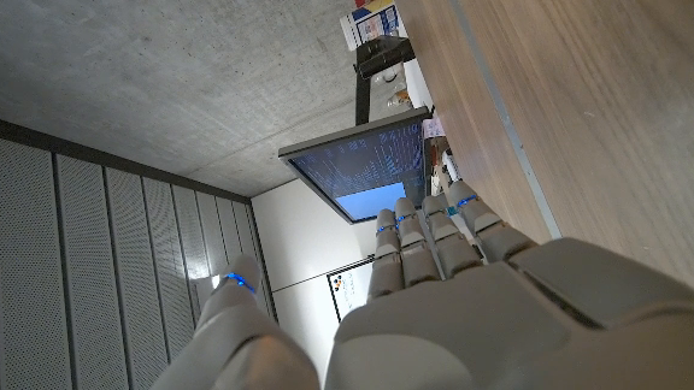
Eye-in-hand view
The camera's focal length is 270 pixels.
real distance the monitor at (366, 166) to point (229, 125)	1.18 m
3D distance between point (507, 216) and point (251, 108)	1.49 m
